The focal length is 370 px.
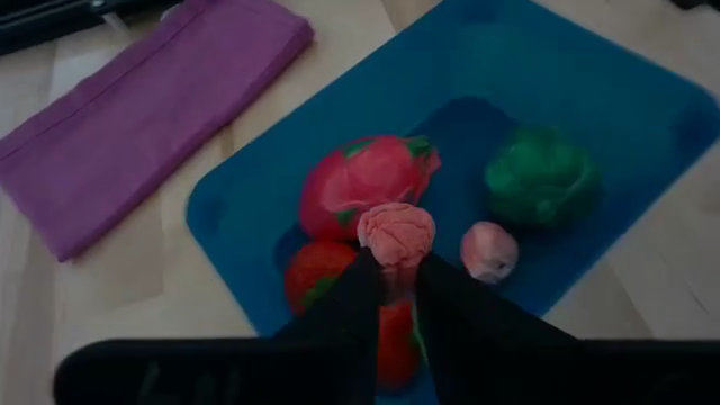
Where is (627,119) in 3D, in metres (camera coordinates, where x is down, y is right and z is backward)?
(-0.053, 0.164, -0.223)

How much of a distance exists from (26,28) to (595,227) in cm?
49.9

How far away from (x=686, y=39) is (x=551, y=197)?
0.607ft

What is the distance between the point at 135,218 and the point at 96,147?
0.250 ft

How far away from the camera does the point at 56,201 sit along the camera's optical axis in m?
0.25

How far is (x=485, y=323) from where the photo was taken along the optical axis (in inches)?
2.47

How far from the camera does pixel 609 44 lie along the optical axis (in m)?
0.25

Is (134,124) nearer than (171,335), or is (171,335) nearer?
(171,335)

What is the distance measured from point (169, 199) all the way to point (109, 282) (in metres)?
0.06

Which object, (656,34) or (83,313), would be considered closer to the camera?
(83,313)

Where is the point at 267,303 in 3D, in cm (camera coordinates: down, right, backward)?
(5.4, -5.3, -20.1)

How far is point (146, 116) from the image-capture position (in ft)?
0.91

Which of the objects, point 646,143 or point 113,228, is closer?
point 646,143

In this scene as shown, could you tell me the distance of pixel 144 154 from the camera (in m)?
0.26

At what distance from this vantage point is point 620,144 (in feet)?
0.71

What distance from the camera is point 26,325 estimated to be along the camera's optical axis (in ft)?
0.71

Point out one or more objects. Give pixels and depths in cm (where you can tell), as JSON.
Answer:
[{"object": "teal tupperware", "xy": [585, 91]}, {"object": "pinkish toy fruit", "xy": [396, 234], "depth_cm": 10.3}, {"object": "flat purple cloth", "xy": [147, 107], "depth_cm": 28.1}]

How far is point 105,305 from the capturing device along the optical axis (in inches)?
8.46
